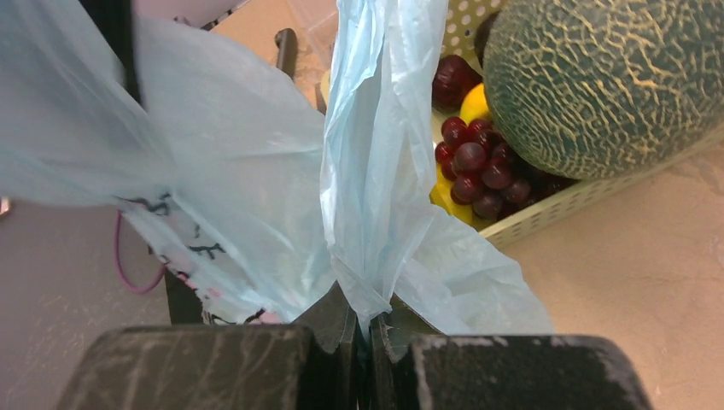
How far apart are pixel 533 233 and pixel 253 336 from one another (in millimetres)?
313

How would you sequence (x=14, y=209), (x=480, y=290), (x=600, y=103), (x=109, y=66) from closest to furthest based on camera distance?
(x=109, y=66)
(x=600, y=103)
(x=480, y=290)
(x=14, y=209)

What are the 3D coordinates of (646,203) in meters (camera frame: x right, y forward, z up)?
(0.217, 0.286, 0.005)

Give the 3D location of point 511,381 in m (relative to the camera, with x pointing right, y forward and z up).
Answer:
(0.012, 0.031, -0.014)

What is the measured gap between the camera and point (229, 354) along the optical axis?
32 mm

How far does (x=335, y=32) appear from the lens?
47.9 cm

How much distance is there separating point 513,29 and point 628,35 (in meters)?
0.050

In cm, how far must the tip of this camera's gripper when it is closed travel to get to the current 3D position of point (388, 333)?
7.0

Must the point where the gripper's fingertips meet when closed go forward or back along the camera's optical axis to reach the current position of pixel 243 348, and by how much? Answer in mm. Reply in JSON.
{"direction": "back", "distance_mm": 116}

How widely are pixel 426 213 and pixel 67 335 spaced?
1.830 feet

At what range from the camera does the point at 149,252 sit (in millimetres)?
458

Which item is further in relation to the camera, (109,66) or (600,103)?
(600,103)

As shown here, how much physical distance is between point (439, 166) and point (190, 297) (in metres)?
0.304

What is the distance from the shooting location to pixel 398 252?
9.6 centimetres

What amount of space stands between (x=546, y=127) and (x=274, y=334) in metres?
0.179

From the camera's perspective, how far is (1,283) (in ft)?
1.803

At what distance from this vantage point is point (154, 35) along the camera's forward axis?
139 millimetres

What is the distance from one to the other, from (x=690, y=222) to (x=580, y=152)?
6.75 inches

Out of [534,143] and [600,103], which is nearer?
[600,103]

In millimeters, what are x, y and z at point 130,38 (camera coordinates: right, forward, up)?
(-87, 134, 62)

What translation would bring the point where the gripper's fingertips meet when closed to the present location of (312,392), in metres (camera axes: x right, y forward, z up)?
(-0.004, -0.108, 0.006)

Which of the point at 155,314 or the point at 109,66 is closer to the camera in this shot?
the point at 109,66

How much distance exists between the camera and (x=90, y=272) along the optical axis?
48.4 centimetres

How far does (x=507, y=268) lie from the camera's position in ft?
0.725

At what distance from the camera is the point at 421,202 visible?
0.092 metres

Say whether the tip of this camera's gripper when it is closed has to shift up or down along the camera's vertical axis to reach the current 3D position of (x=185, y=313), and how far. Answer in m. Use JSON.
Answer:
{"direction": "down", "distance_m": 0.087}

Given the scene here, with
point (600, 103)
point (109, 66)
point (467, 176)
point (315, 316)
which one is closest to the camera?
point (315, 316)
